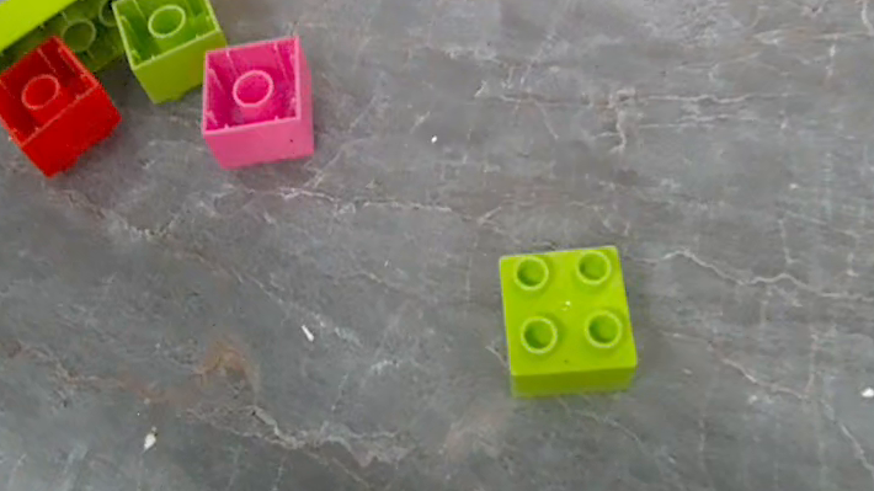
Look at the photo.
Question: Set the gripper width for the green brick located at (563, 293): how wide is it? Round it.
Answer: Close to 3 cm.

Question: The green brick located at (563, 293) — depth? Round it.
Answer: It's about 22 cm away.

